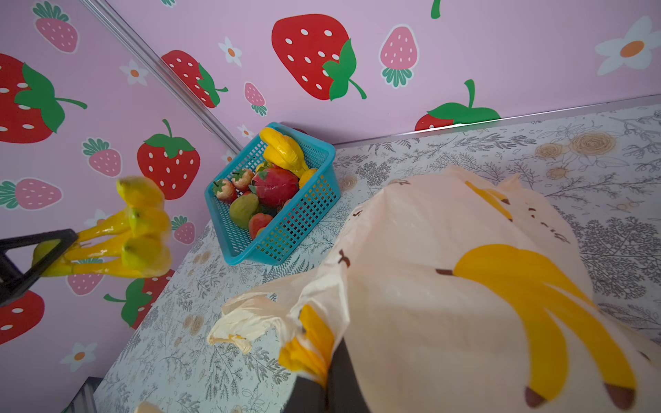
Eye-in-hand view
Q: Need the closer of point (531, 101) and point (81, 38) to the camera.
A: point (531, 101)
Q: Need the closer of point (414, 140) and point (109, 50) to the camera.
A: point (414, 140)
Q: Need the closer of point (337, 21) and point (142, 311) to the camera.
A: point (337, 21)
